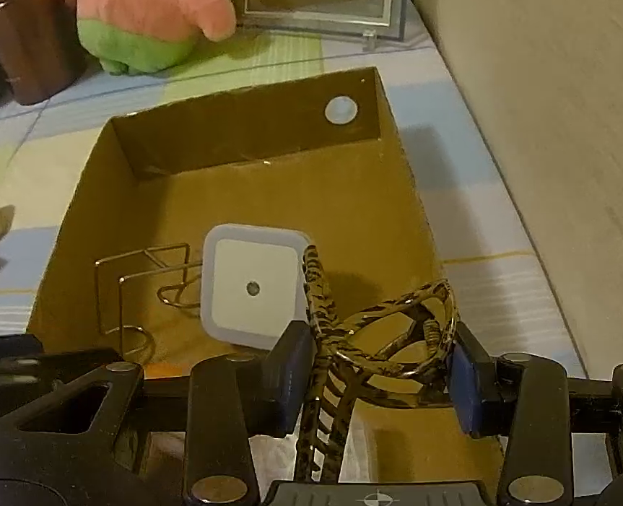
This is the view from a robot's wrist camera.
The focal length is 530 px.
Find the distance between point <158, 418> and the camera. The distance between the lens and point <158, 418> is 89 millimeters.
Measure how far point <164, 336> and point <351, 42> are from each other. Measured point to point, point <164, 336> and point <351, 42> are 387 millimeters apart.
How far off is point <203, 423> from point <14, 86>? The Euclidean distance from point <14, 86> to point <203, 423> measures 679 millimeters.
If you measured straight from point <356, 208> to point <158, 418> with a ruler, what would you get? Taking depth into account, point <356, 208> and point <158, 418> are 300 millimeters apart.
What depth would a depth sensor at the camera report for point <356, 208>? Measured from the camera, point <356, 208> is 377 millimeters away.
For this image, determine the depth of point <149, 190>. Judging by eye, point <149, 190> is 428 millimeters from the camera.
